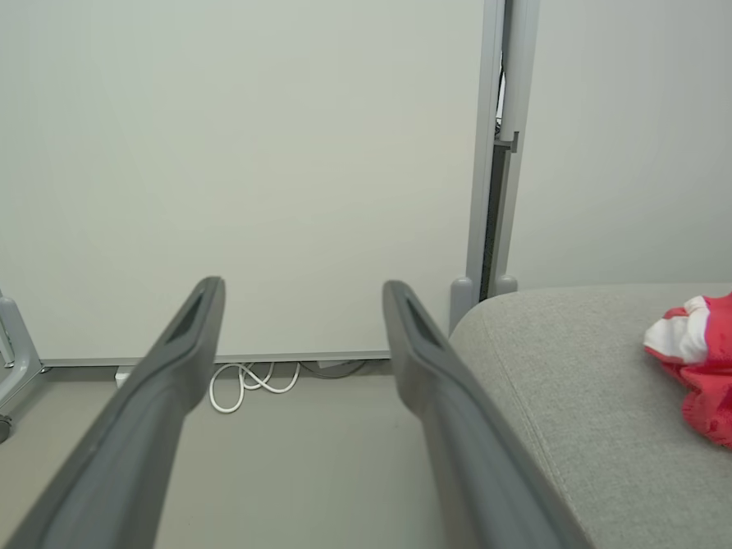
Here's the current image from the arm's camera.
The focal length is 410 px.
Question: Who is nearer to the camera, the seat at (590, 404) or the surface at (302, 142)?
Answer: The closer one is the seat at (590, 404).

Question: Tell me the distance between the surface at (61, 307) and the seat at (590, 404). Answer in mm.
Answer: Straight line: 943 mm.

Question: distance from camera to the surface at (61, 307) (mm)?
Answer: The camera is 779 mm from the surface at (61, 307).

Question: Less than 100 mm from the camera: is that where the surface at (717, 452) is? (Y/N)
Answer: N

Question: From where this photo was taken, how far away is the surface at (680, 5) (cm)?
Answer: Roughly 62.5 cm from the viewpoint.

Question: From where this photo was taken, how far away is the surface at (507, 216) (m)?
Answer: It's about 0.756 m away.

